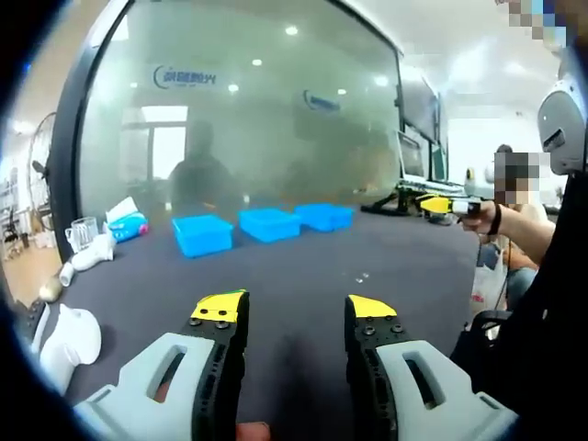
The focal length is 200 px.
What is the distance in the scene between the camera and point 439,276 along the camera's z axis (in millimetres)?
270

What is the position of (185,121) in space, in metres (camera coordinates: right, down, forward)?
(-0.383, -0.312, 0.517)

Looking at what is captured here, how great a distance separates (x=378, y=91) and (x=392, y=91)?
0.263 m

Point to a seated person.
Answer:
(523,268)

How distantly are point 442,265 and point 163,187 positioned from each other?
790mm

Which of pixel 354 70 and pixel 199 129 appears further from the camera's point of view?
pixel 354 70

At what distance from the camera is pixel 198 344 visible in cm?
5.5

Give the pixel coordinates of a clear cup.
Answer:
[81,233]

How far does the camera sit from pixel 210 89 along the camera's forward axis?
1.765 feet

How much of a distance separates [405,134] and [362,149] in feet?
0.924

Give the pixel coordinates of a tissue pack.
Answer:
(129, 223)

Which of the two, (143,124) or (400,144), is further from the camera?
(400,144)

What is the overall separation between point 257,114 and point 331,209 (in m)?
0.459

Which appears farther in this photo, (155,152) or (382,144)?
(382,144)

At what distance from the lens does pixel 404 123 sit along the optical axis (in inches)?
27.18

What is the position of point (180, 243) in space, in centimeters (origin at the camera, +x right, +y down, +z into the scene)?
(-26.3, 6.4, 37.1)

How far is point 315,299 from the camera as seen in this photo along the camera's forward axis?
244 millimetres

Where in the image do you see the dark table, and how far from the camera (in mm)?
(302, 265), 347 mm

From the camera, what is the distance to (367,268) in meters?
0.328

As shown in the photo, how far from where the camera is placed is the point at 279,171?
0.774 meters

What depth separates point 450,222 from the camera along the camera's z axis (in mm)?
628
